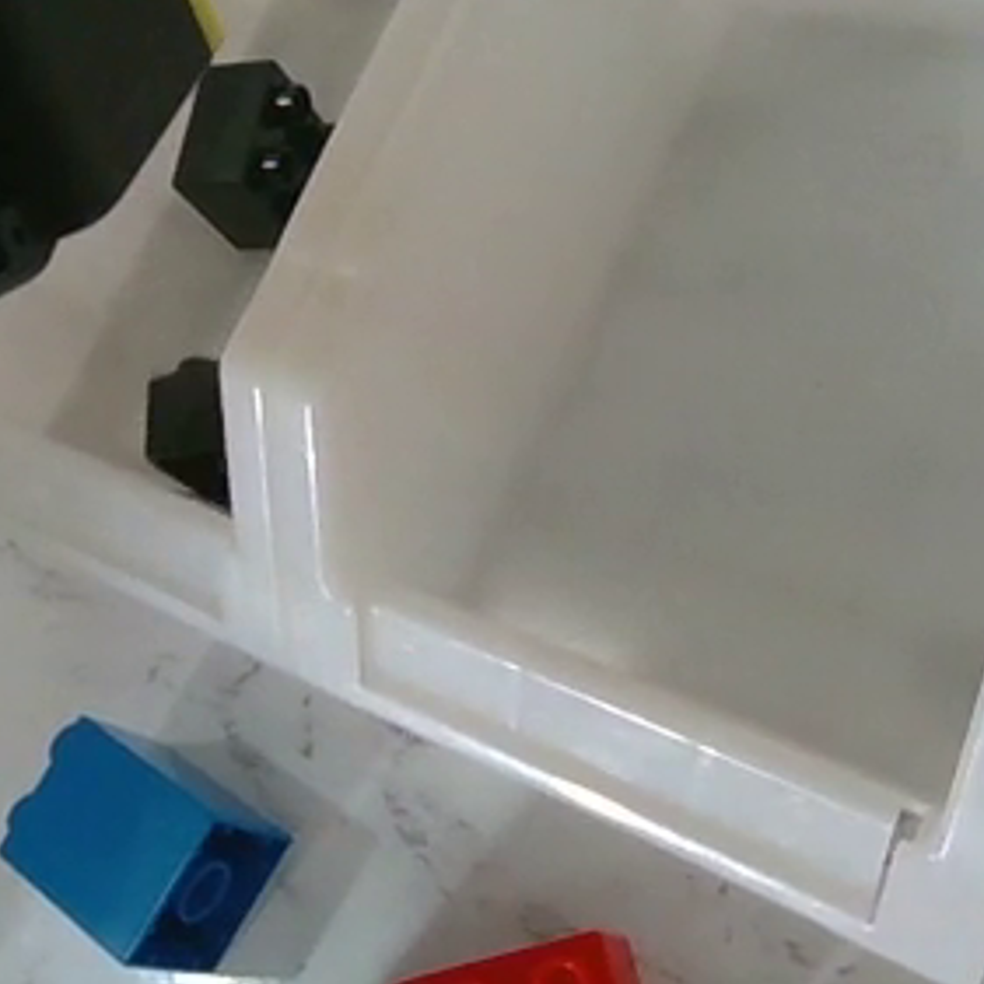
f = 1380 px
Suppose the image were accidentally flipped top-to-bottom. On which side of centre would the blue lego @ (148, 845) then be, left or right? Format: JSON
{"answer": "left"}
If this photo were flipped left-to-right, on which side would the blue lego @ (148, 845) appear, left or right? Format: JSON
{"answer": "right"}
